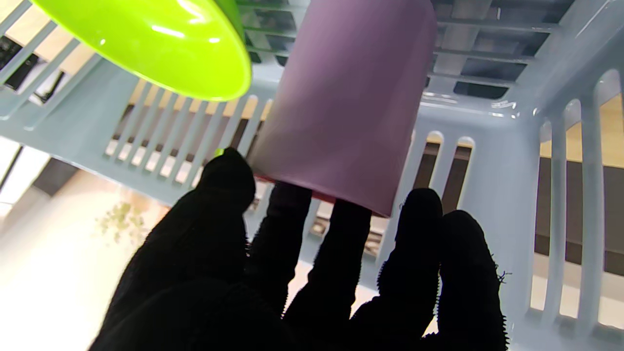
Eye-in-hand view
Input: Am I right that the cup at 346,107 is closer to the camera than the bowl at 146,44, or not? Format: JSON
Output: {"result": true}
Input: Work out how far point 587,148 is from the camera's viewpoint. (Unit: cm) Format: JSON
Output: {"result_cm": 12.0}
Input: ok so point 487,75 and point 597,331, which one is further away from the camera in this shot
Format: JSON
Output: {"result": "point 487,75"}
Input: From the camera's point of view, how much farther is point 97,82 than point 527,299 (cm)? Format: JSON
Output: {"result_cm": 15.1}
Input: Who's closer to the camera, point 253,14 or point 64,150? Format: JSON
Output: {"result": "point 253,14"}
